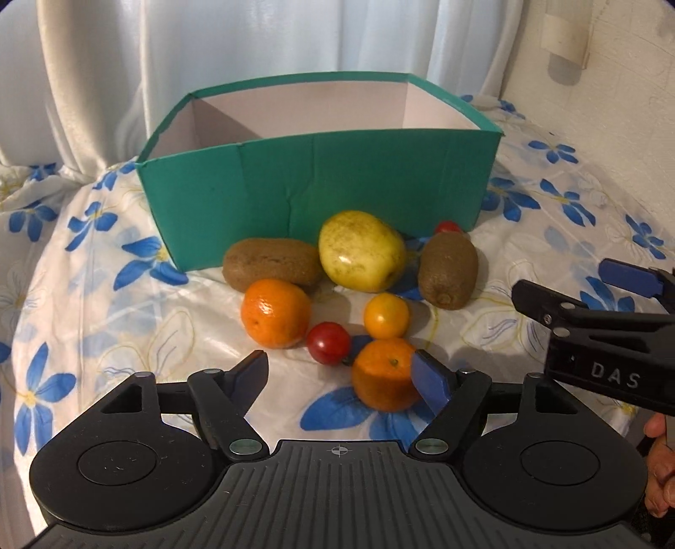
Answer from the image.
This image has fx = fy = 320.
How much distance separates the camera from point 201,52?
Close to 32.9 cm.

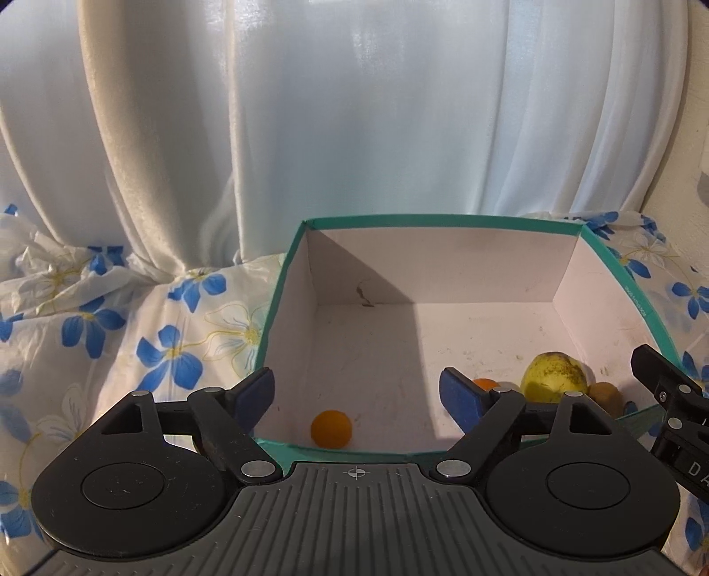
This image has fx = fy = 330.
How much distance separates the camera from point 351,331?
Close to 32.9 cm.

